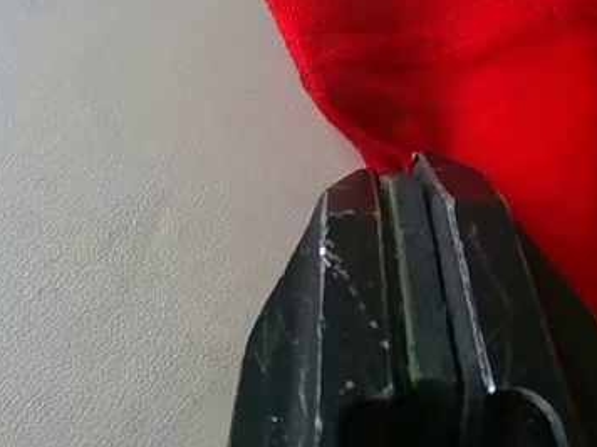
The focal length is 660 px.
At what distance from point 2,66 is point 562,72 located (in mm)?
104

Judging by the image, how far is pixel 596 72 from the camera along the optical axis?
101 millimetres

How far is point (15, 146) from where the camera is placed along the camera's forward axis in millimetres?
119

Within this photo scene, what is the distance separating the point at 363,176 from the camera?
88 mm

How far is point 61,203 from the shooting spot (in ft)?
0.368

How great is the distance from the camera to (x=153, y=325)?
10.1 cm

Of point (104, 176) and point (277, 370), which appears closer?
point (277, 370)

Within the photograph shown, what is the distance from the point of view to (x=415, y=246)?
0.070m

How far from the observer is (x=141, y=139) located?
0.116 meters

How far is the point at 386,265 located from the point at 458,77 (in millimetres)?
53

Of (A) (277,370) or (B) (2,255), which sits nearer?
(A) (277,370)

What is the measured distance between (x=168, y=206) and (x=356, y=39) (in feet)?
0.138

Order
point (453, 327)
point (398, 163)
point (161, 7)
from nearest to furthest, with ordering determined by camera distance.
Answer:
point (453, 327) → point (398, 163) → point (161, 7)

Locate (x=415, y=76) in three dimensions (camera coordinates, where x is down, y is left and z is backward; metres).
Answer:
(-0.025, -0.020, -0.108)

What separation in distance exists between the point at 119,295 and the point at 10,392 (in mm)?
19

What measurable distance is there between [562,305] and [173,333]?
0.057 meters

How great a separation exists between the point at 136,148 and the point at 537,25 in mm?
72

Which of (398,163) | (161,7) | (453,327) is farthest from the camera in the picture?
(161,7)

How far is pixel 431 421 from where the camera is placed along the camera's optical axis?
0.193 feet

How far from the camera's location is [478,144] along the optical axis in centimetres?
10.2

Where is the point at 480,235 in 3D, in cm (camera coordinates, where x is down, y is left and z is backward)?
(0.1, -1.9, -6.8)

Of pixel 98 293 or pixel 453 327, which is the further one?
pixel 98 293

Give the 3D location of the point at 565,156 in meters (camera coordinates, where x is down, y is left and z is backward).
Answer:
(-0.010, -0.040, -0.097)
